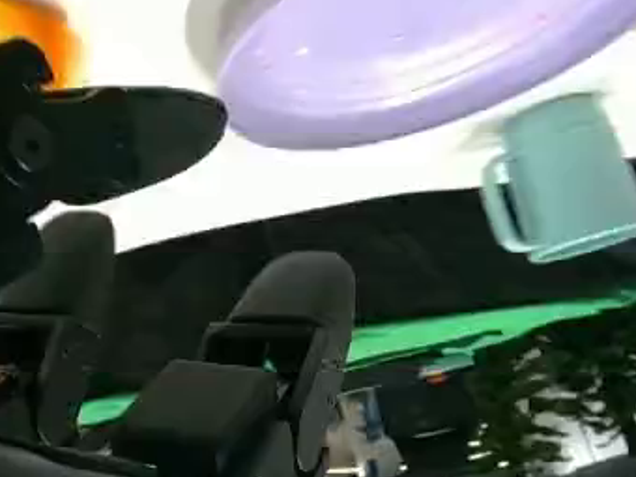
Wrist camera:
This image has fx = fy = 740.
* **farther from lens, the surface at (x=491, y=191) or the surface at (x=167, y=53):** the surface at (x=491, y=191)
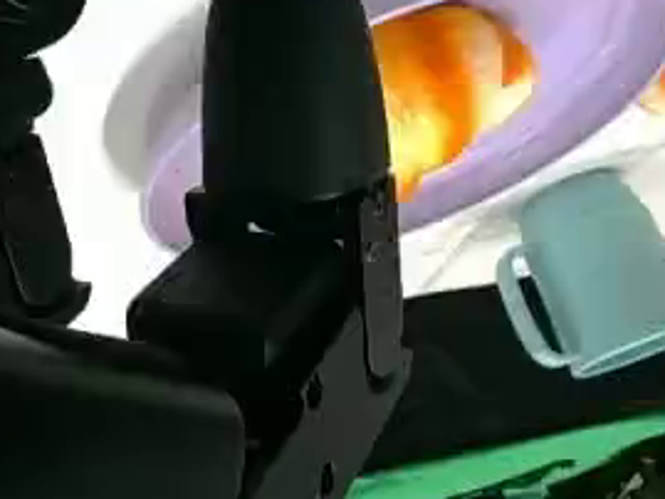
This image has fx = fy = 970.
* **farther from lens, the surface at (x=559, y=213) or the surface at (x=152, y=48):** the surface at (x=559, y=213)
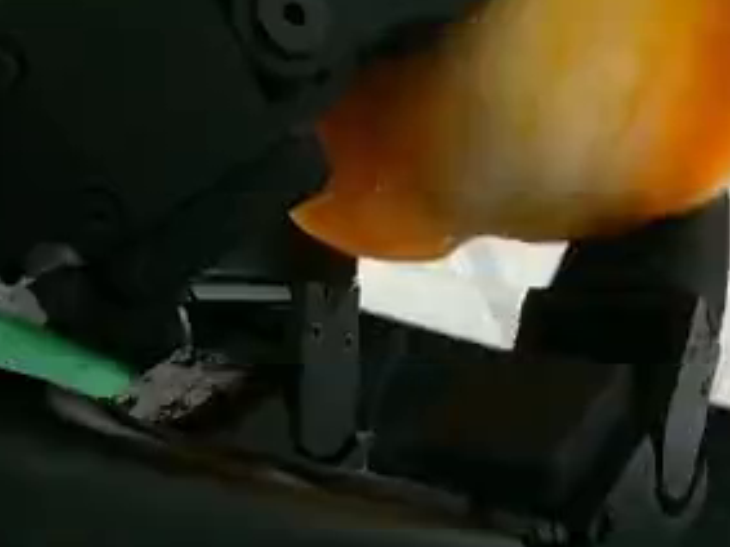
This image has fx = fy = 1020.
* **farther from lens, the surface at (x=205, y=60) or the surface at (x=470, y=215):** the surface at (x=470, y=215)
